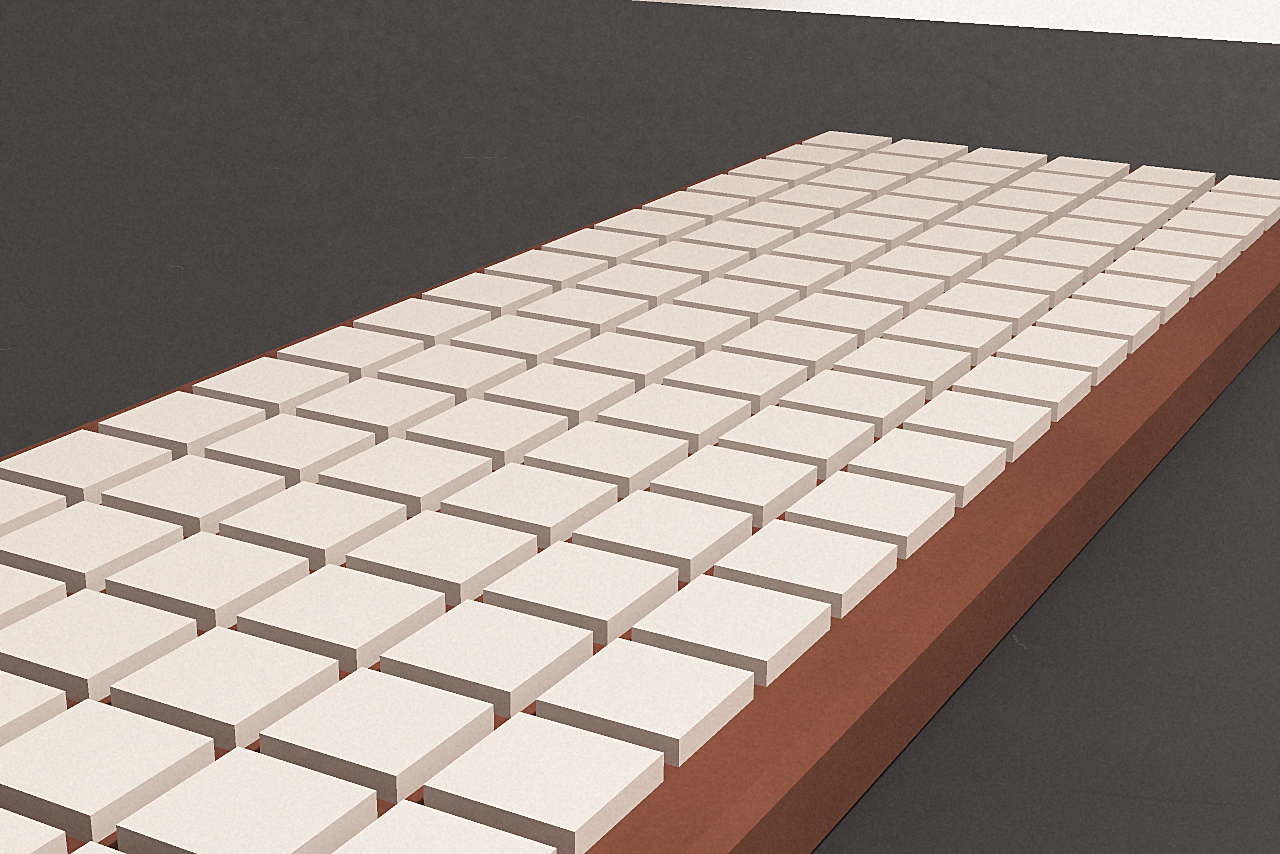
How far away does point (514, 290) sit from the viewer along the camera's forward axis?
1.084ft

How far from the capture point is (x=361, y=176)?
0.49 m

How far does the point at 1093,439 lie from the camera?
0.27 m

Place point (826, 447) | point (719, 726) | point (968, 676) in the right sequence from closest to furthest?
1. point (719, 726)
2. point (968, 676)
3. point (826, 447)

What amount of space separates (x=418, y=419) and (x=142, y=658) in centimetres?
7.8

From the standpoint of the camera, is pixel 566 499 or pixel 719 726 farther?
pixel 566 499

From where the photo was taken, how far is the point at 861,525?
23.3 centimetres

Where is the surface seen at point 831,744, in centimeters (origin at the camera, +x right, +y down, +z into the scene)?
(1.9, 3.2, 19.2)

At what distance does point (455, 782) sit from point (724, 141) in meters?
0.38

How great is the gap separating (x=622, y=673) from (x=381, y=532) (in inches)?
1.97

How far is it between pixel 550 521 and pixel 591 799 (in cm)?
6.5

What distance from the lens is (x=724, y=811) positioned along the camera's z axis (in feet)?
0.58

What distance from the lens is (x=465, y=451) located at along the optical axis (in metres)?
0.26

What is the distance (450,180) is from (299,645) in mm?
297

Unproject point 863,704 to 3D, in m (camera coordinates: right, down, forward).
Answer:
(0.023, 0.029, 0.200)

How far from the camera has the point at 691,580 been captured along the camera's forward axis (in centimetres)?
22.4

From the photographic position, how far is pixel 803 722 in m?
0.19

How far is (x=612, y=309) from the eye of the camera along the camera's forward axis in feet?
1.05

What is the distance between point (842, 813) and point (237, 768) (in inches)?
2.44

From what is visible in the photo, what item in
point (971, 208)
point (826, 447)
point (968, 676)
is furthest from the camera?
point (971, 208)

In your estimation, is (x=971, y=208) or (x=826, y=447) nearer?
(x=826, y=447)

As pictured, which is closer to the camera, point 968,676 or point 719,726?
point 719,726

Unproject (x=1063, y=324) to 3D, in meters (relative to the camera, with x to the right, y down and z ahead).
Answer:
(0.069, -0.017, 0.314)
